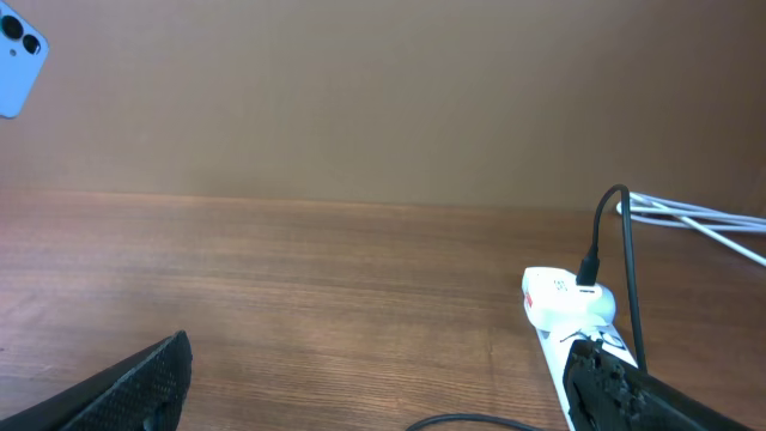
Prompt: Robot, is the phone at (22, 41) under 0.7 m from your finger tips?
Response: yes

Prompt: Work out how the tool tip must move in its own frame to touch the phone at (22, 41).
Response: 0.215 m to the left, 0.070 m up, 0.179 m forward

